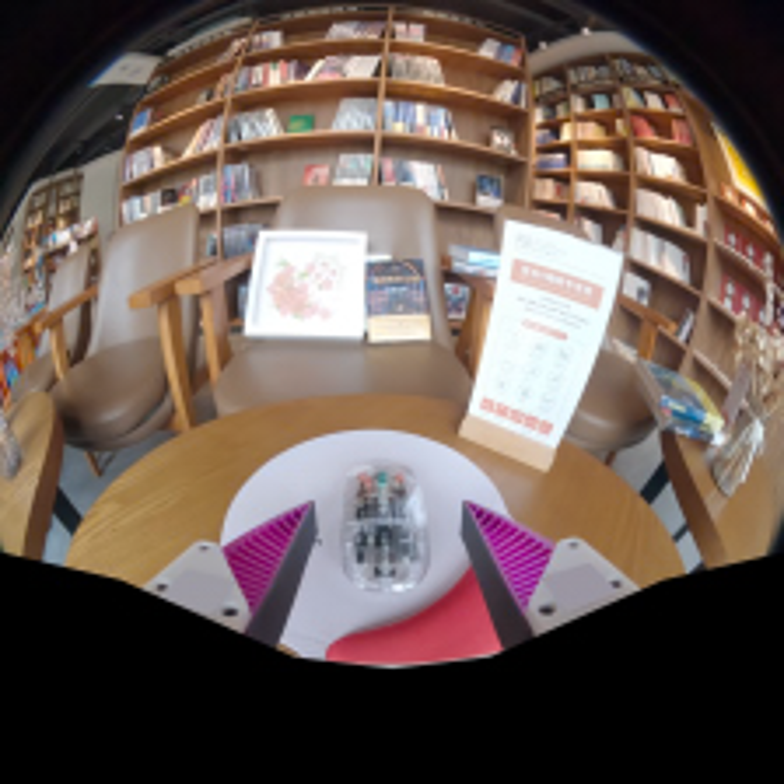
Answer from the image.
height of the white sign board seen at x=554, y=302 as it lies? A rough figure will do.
roughly 21 centimeters
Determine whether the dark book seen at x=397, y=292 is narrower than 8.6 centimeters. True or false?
false
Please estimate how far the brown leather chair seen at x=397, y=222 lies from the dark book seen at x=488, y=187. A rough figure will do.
roughly 121 centimeters
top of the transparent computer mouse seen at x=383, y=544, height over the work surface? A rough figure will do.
roughly 4 centimeters
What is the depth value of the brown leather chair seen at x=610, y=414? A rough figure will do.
roughly 55 centimeters
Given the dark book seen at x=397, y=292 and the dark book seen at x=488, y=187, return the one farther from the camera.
the dark book seen at x=488, y=187
